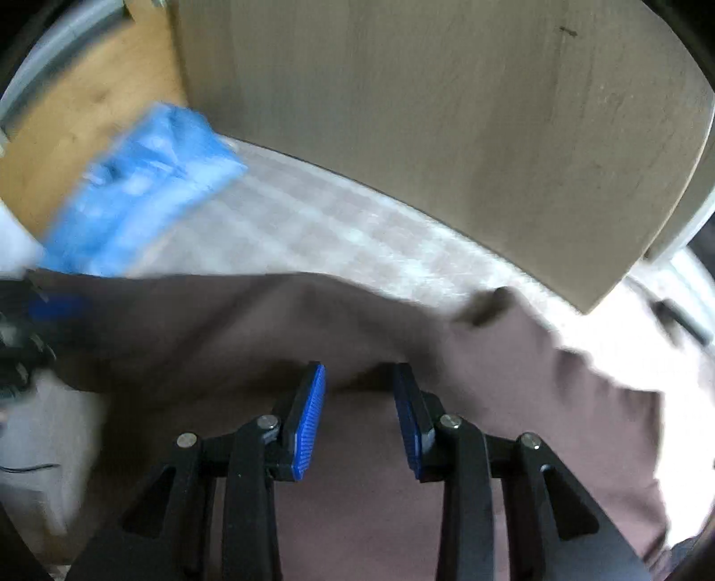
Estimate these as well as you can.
So how far away from us is the surface at [346, 458] in this picture? In centimeters, please.

11.0 cm

State how much farther from the camera the surface at [527, 325] is than the surface at [315, 486]. In centimeters, please.

5.3 cm

Distance of the surface at [331, 484] from the lens? In centimeters, please.

10.3 cm

Of the surface at [216, 398] and the surface at [355, 474], which sits deeper in the scene?

the surface at [216, 398]

